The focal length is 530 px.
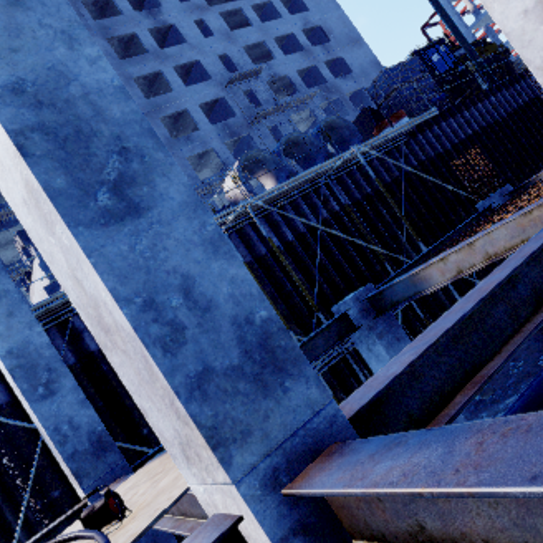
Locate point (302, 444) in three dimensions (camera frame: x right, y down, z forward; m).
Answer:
(0.13, 0.74, 2.26)

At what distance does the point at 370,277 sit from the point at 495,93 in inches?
444

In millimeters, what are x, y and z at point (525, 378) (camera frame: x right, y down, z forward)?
(5324, 2251, 11186)

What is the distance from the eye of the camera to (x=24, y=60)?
2.35 meters

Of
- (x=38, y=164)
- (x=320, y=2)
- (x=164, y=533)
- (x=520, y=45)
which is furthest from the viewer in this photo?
(x=320, y=2)

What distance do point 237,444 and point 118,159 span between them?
134cm

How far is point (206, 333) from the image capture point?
2252 millimetres

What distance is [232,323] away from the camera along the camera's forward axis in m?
2.32

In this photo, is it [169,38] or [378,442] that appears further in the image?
[169,38]

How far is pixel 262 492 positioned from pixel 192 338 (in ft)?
2.24

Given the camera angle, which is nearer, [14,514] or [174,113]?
[14,514]

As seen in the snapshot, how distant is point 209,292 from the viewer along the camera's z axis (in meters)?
2.33

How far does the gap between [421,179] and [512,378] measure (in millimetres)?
8247

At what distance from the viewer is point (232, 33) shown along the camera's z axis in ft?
164

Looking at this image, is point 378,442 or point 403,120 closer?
point 378,442

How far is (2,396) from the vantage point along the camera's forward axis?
10137 millimetres

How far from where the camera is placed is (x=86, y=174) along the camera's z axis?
228cm

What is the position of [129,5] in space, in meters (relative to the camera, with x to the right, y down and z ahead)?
(-12.24, -22.86, 46.00)

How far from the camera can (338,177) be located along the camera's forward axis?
53.1ft

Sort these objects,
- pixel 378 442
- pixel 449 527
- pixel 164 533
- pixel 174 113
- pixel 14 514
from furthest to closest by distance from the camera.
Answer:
pixel 174 113
pixel 14 514
pixel 164 533
pixel 378 442
pixel 449 527

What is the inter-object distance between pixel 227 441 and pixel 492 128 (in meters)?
21.2

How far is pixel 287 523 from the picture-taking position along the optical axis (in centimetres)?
211

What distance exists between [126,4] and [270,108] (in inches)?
600
